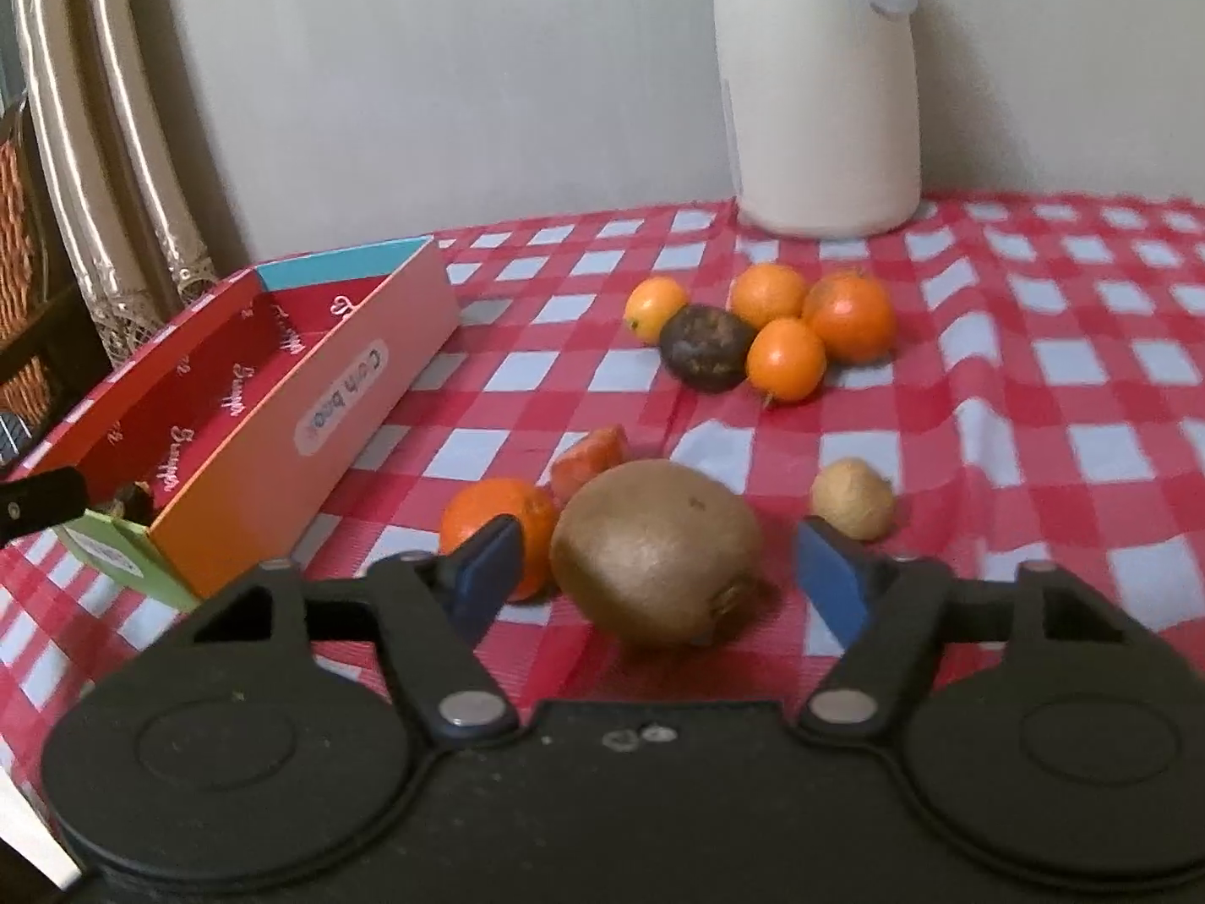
Q1. Which side edge, left or right, could the small tan fruit at pixel (852, 497) reach only after the longer sideways trip?
A1. left

Q2. Would a gripper starting at the right edge of the image have more or less risk of hitting the small tan fruit at pixel (852, 497) than one at the left edge?
A2. more

Q3. Does the dark fruit at pixel (701, 344) fall short of being as close to the camera as the kiwi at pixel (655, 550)?
A3. yes

Q4. If two balls were rolled at equal speed straight from the camera, one to the dark fruit at pixel (701, 344) and one to the kiwi, which object would be hit first, the kiwi or the dark fruit at pixel (701, 344)?
A4. the kiwi

